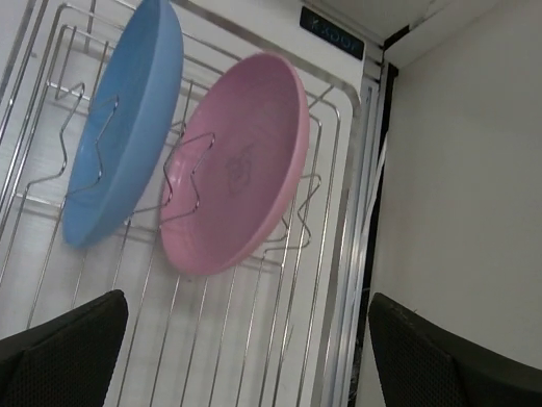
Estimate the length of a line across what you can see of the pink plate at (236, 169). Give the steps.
True span ≈ 18.4 cm
Edges: (189, 272), (286, 60)
Span in pixels = sqrt((286 - 189)^2 + (272 - 60)^2) = 233 px
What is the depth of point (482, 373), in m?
0.08
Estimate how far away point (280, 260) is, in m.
0.49
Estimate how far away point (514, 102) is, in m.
0.46
